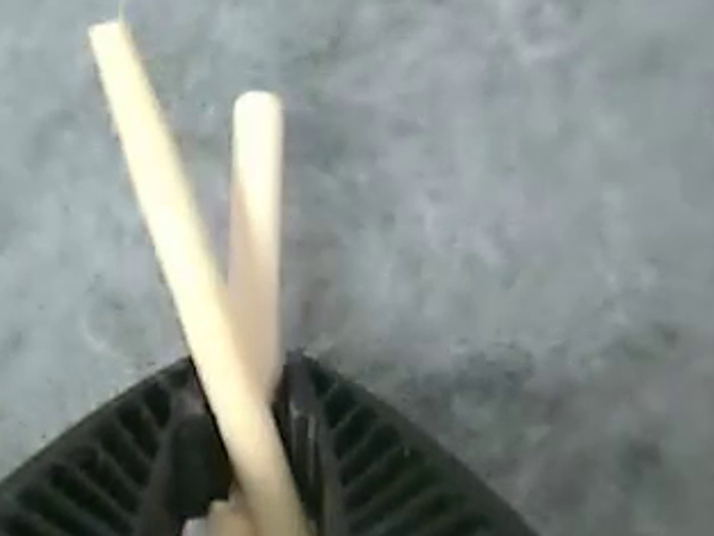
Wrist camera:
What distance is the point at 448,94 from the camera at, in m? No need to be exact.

0.15 m

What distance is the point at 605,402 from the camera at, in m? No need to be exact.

0.15 m

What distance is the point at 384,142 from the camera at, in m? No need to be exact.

0.15 m

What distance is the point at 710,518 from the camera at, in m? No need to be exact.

0.15 m

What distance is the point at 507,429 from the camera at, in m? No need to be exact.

0.15 m

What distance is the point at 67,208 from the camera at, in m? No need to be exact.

0.14 m

